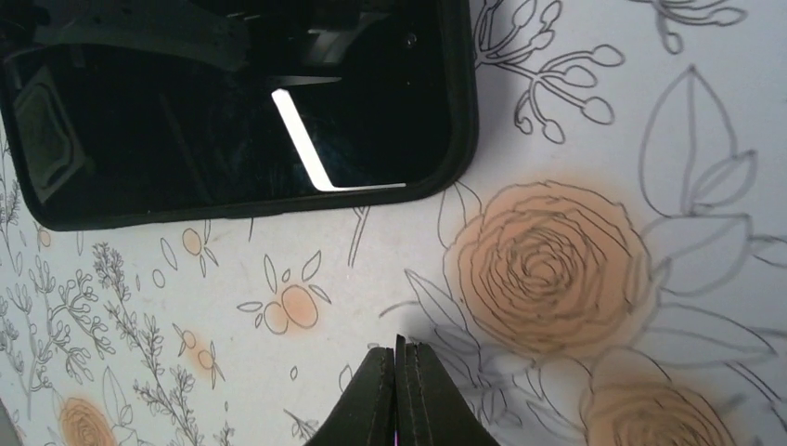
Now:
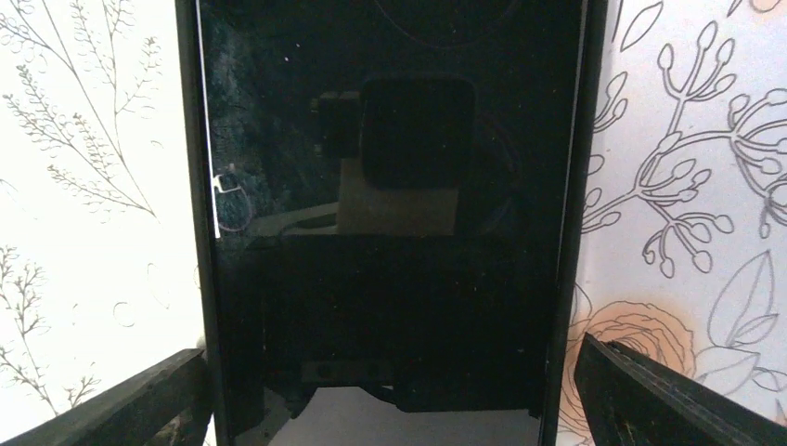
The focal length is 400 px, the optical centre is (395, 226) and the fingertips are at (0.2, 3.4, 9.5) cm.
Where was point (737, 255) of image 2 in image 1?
[645, 89]
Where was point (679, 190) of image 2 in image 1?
[530, 38]
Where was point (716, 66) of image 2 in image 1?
out of view
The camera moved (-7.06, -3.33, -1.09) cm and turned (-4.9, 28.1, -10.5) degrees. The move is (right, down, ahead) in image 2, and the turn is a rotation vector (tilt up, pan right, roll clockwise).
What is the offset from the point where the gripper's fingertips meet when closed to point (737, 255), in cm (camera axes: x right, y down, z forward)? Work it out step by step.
Same point in image 1: (645, 89)
Lens distortion: small
With the camera's turn undone = (645, 89) rotated by (4.9, -28.1, 10.5) degrees = (446, 101)
Parallax in x = 446 - 737 = -291 px
Pixels from centre = 446 - 395 = 51 px
Depth = (focal length * move right - pixels from centre * move ahead) / parallax = (400 * (-7.06) - 51 * (-1.09)) / (-291) = (-2824 - (-55.59)) / (-291) = -2768.41 / (-291) = 9.5 cm
Right of the camera = (x - centre x) * depth / focal length = (737 - 395) * 9.5 / 400 = 8.1 cm
Down from the camera = (y - centre y) * depth / focal length = (255 - 226) * 9.5 / 400 = 0.7 cm
Offset = (right, down, depth) - fingertips = (8.1, 0.7, 9.5) - (0.2, 3.4, 9.5) = (7.9, -2.7, 0.0) cm
Between the fingers? no
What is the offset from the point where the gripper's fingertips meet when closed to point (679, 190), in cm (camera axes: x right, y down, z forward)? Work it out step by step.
Same point in image 1: (530, 38)
Lens distortion: small
With the camera's turn undone = (530, 38) rotated by (4.9, -28.1, 10.5) degrees = (365, 17)
Parallax in x = 365 - 679 = -314 px
Pixels from centre = 365 - 395 = -30 px
Depth = (focal length * move right - pixels from centre * move ahead) / parallax = (400 * (-7.06) - (-30) * (-1.09)) / (-314) = (-2824 - 32.7) / (-314) = -2856.7 / (-314) = 9.1 cm
Right of the camera = (x - centre x) * depth / focal length = (679 - 395) * 9.1 / 400 = 6.5 cm
Down from the camera = (y - centre y) * depth / focal length = (190 - 226) * 9.1 / 400 = -0.8 cm
Offset = (right, down, depth) - fingertips = (6.5, -0.8, 9.1) - (0.2, 3.4, 9.5) = (6.3, -4.2, -0.4) cm
Between the fingers? no
